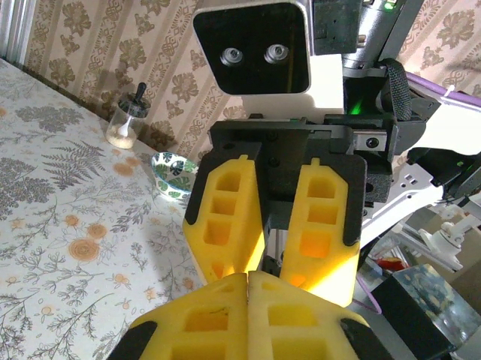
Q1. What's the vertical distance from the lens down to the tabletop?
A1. Approximately 374 millimetres

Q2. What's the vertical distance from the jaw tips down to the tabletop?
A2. Approximately 308 millimetres

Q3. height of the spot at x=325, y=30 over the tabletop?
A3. Approximately 383 millimetres

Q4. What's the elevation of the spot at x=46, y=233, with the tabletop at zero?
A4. Approximately 0 millimetres

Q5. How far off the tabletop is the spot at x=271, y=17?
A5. Approximately 376 millimetres

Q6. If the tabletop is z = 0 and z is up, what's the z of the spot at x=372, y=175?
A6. Approximately 345 millimetres

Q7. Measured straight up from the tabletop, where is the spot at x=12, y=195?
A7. Approximately 0 millimetres

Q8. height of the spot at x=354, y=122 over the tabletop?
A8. Approximately 359 millimetres

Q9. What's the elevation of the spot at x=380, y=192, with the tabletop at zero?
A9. Approximately 339 millimetres

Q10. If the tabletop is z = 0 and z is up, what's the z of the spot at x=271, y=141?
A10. Approximately 331 millimetres

